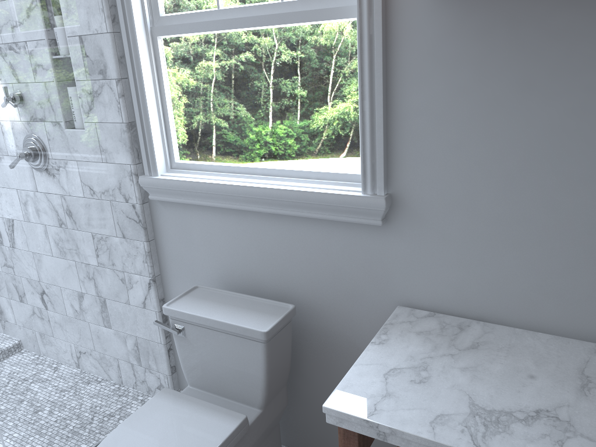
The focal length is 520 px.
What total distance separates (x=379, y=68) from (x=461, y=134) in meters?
0.29

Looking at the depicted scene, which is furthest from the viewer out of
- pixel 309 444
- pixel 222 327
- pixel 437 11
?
pixel 309 444

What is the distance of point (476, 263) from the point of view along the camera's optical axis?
4.90 feet

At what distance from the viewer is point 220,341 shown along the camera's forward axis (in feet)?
5.75

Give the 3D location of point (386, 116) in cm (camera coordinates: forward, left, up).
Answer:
(149, -26, 31)

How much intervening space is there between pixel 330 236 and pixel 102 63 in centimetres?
398

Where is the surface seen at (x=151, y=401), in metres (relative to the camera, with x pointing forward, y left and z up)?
(1.75, 0.50, -0.61)

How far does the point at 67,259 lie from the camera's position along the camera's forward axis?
428cm

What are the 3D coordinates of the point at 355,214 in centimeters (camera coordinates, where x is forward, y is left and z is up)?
(161, -18, 3)

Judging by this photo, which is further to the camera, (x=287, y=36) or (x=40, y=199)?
(x=287, y=36)

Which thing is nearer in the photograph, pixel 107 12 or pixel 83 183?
pixel 107 12

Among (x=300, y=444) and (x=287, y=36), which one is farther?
(x=287, y=36)

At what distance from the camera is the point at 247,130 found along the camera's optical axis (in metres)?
13.7

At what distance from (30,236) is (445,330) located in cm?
384

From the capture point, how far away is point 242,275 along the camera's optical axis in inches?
77.5

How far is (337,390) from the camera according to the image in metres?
1.27

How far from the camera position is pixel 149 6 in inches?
73.3

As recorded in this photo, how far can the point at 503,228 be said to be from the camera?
4.67ft

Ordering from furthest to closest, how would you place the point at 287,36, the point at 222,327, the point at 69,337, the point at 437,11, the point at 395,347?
the point at 287,36, the point at 69,337, the point at 222,327, the point at 395,347, the point at 437,11

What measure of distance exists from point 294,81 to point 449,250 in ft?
41.0

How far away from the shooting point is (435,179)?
1.48 meters

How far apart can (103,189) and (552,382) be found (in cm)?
407

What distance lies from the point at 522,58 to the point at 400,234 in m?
0.59
